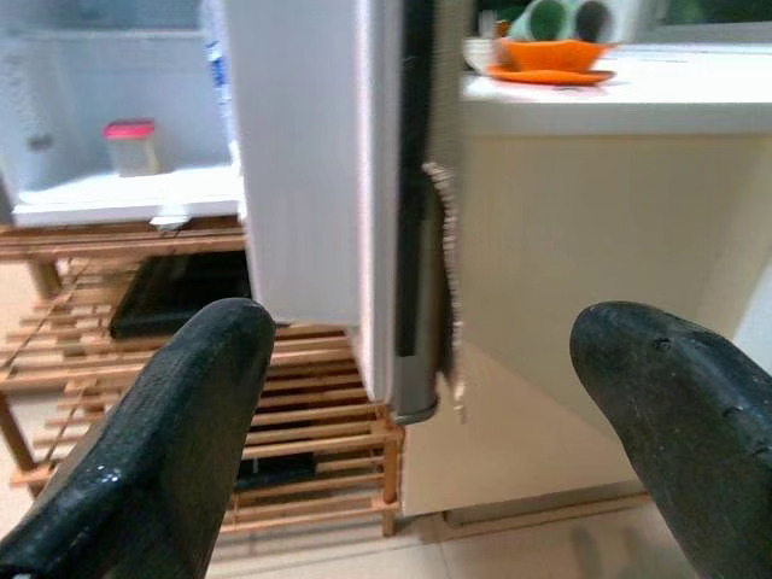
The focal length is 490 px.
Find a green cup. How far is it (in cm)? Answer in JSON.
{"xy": [545, 21], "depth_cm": 79.0}
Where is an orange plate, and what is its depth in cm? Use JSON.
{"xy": [524, 77], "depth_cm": 78.7}
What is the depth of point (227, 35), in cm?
22.0
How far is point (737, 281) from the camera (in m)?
0.687
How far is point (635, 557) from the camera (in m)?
0.832
